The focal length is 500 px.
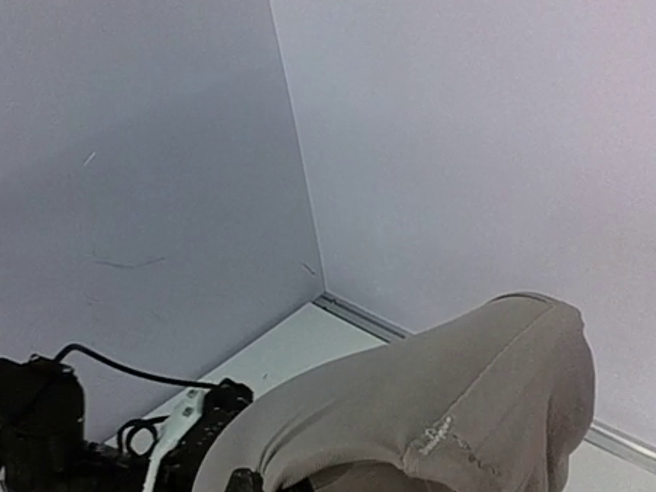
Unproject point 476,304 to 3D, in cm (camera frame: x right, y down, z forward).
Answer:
(24.2, 9.5, 78.6)

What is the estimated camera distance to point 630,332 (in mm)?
591

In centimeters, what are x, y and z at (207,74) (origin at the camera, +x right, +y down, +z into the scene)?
(-18.8, -27.2, 74.5)

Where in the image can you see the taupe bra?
[438, 411]

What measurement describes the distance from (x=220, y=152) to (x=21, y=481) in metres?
0.62

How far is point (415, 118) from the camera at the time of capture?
2.313ft

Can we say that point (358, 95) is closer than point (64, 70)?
No

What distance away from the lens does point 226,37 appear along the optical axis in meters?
0.75

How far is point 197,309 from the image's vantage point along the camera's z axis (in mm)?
854

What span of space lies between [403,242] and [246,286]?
0.992ft

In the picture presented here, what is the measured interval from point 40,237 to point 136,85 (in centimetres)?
26.1

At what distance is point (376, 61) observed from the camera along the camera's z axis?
70.3 centimetres

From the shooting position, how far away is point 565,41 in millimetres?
493

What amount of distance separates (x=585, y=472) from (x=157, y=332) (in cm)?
71.0

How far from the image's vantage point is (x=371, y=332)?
36.79 inches

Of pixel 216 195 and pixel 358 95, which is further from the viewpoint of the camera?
pixel 216 195

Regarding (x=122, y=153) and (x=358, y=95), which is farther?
(x=358, y=95)

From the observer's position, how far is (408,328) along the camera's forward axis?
3.082 ft
